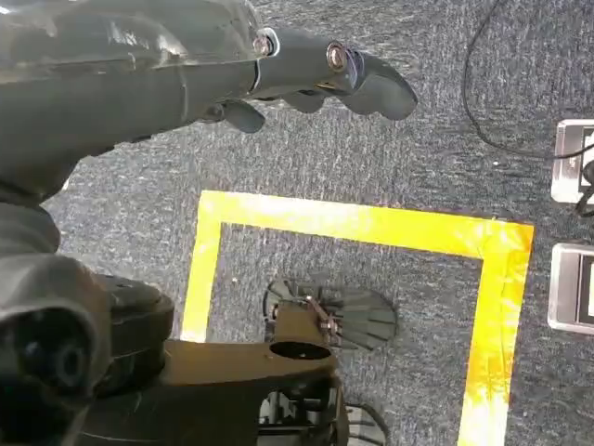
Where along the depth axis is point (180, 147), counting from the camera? 0.858m
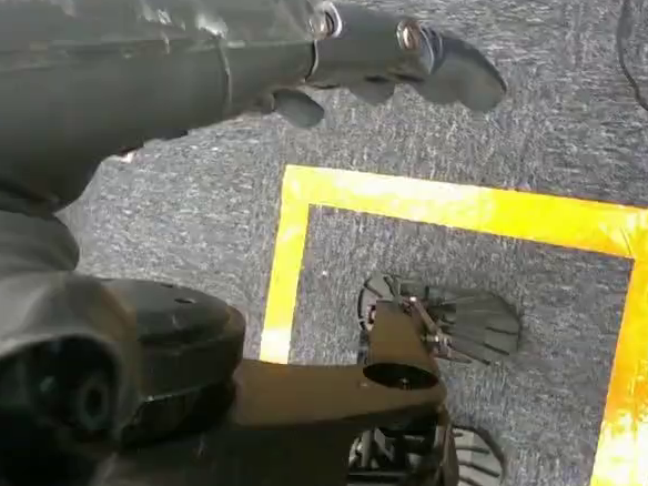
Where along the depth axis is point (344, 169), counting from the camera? 0.752m
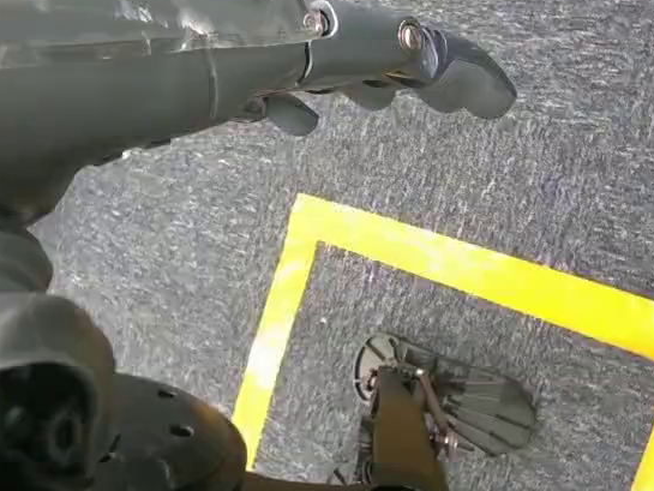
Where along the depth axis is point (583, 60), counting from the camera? 0.572m
